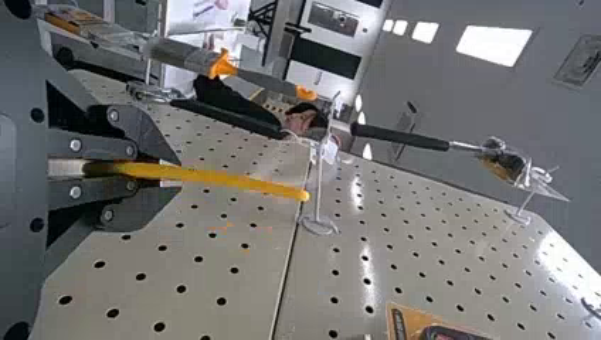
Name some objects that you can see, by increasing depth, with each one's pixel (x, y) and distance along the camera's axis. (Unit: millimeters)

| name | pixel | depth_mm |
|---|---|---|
| clear plastic hook stand | [318, 224] | 316 |
| black handled tool | [363, 131] | 395 |
| clear plastic hook stand | [537, 180] | 422 |

